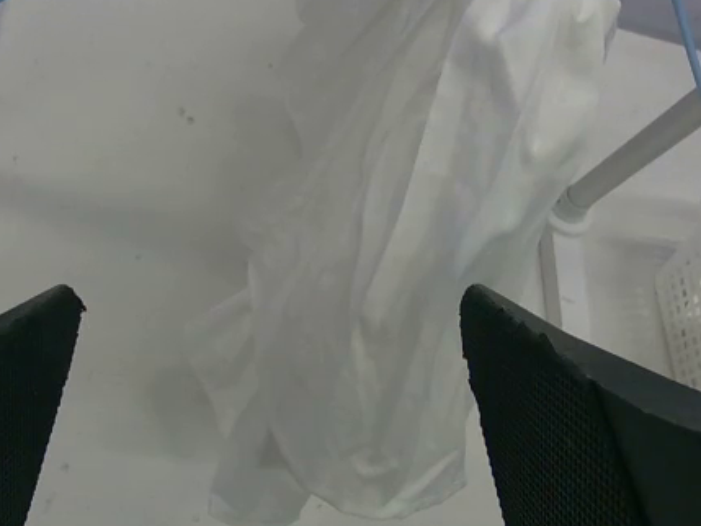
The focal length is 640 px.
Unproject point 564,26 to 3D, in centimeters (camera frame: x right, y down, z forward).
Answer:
(5.8, -6.4, 17.4)

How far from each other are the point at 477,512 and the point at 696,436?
0.450 metres

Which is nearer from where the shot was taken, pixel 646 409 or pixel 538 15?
pixel 646 409

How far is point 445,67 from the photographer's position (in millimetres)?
182

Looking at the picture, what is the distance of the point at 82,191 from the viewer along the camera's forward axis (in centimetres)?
47.9

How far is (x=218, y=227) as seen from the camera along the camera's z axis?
50.4cm

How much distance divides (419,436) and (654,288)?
0.480 metres

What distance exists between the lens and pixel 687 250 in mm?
569

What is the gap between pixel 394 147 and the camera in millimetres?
196

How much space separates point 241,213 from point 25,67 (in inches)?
8.63

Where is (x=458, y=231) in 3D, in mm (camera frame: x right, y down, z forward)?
(30, -9, 183)

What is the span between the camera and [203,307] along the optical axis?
0.477 meters

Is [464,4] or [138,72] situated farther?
[138,72]

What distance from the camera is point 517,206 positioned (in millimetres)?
182

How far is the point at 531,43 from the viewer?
0.173 meters

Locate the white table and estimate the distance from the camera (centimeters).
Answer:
[123,159], 49.9 centimeters

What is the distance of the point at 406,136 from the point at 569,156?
0.047 meters

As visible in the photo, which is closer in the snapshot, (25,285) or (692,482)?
(692,482)
